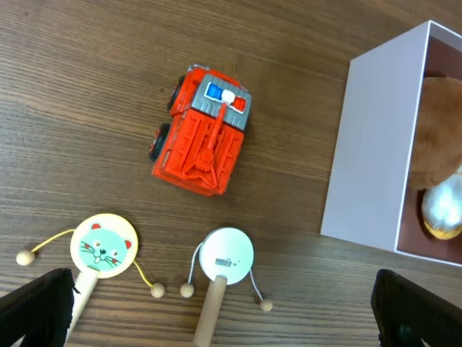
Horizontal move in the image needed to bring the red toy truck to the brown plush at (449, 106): right.
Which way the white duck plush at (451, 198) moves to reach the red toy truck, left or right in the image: left.
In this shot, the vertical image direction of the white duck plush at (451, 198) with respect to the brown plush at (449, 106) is down.
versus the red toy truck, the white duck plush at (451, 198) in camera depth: farther
